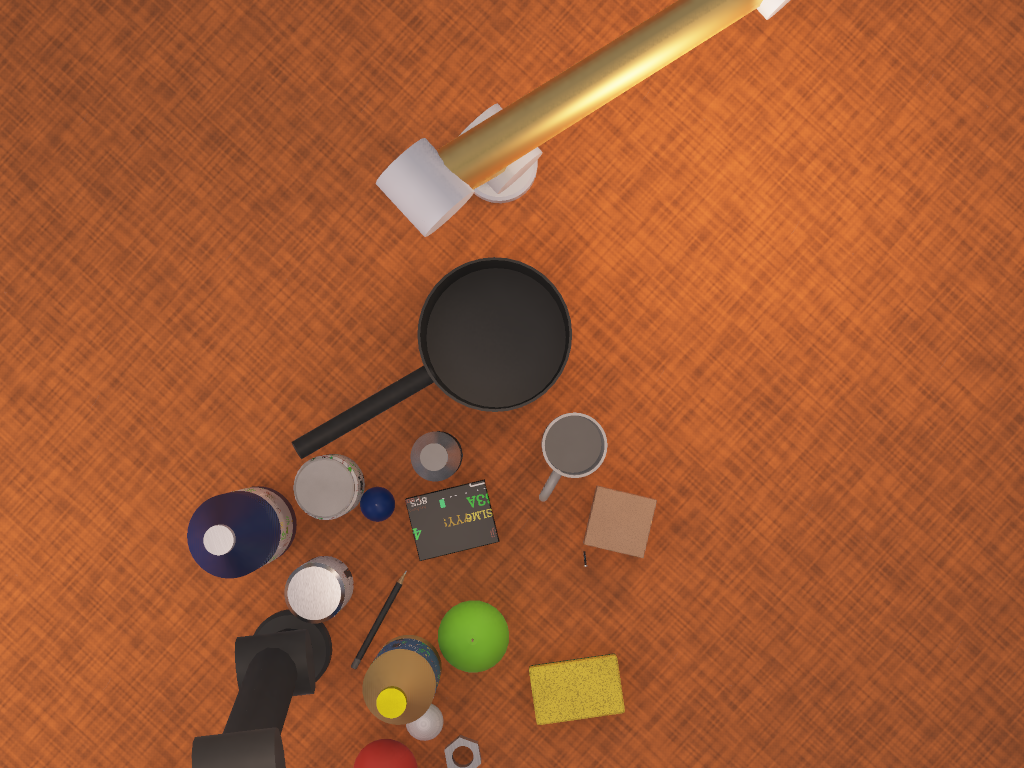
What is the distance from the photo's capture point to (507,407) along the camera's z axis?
7.785 ft

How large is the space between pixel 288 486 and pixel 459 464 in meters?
0.21

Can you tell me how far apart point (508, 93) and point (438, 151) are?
0.37 m

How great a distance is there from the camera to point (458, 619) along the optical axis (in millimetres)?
2368

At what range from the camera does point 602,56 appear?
2152 millimetres

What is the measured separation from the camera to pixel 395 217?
2442 millimetres

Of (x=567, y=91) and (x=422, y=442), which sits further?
(x=422, y=442)

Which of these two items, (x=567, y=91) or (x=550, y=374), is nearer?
(x=567, y=91)

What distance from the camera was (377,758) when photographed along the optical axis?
2.37 m

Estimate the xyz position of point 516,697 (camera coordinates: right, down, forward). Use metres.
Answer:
(0.005, 0.357, 2.432)

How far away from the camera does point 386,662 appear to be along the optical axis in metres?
2.23

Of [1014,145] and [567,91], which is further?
[1014,145]

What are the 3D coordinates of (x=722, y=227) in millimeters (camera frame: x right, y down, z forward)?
(240, -179, 2438)

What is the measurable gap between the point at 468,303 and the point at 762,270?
0.34 meters

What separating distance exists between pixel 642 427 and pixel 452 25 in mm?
509

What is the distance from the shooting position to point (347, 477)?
2.32m

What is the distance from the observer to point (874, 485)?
243.2cm
